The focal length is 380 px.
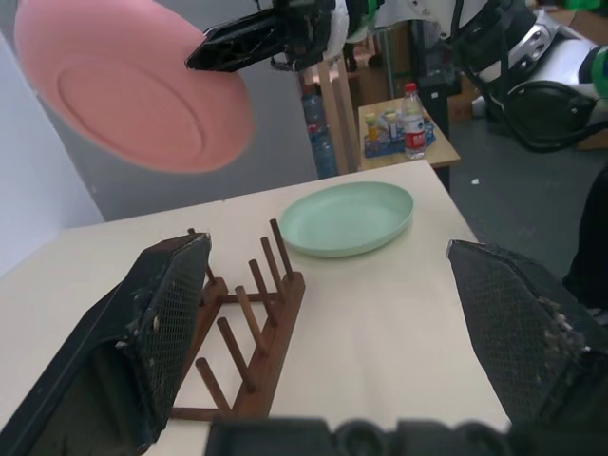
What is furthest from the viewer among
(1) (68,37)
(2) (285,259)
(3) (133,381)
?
(2) (285,259)

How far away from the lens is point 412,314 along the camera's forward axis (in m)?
0.35

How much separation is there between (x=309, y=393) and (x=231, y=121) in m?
0.22

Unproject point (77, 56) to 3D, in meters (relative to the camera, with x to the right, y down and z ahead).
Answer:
(-0.142, -0.109, 0.233)

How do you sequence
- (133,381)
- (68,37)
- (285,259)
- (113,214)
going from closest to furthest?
(133,381)
(68,37)
(285,259)
(113,214)

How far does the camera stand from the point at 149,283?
0.225 feet

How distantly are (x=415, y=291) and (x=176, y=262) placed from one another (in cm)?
33.6

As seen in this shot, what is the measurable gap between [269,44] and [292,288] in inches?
9.53

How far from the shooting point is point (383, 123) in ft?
3.76

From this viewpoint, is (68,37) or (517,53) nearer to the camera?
(68,37)

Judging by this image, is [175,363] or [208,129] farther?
[208,129]

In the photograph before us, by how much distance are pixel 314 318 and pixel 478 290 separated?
11.86 inches

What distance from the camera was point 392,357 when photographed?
31.6 cm

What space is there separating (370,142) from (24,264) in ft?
2.98

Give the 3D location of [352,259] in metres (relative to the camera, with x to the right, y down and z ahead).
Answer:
(0.059, 0.036, 0.448)

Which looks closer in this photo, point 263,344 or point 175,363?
point 175,363

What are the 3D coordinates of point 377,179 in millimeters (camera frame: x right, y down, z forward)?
(124, -85, 625)

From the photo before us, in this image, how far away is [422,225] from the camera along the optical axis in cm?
47.2

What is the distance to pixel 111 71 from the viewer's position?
24.3 cm

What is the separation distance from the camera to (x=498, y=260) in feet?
0.26

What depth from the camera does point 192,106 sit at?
26.2 cm

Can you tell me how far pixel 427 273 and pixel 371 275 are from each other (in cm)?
5.9

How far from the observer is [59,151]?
2.497 feet
